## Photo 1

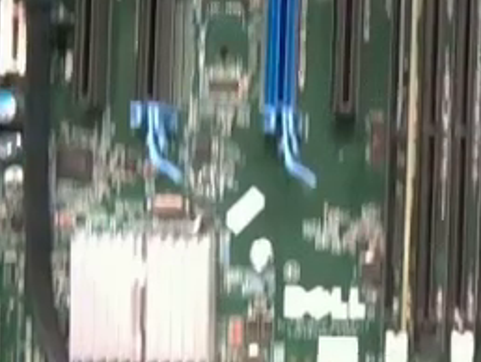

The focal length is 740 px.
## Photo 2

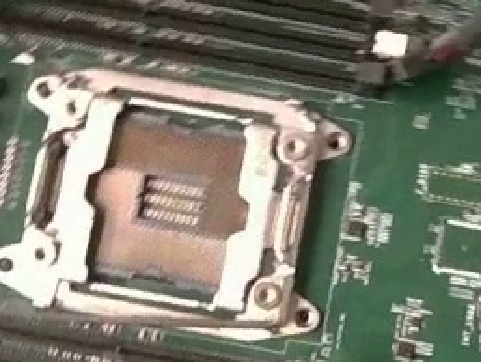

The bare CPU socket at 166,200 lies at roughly 0.238 m from the camera.
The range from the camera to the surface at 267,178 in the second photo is 0.231 m.
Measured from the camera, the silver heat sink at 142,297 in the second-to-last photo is 0.238 m away.
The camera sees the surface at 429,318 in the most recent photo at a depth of 0.223 m.
